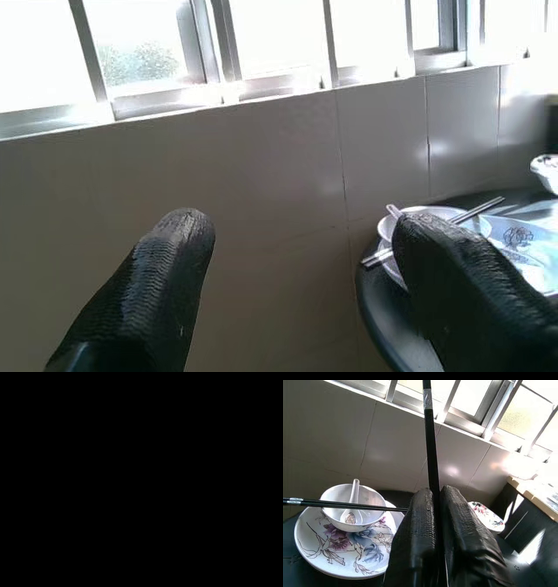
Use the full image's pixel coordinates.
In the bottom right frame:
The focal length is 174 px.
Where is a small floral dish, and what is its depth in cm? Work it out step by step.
Pixel: (489, 515)
Endpoints: (471, 501), (502, 530)
Apparent size = √((502 − 471)² + (530 − 501)²) = 42 px
Actual size ≈ 13.1 cm
Distance = focal length × actual size / apparent size = 174 × 13.1 / 42 = 54.3 cm
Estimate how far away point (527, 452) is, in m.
0.732
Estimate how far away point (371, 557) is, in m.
0.327
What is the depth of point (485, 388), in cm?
60.8
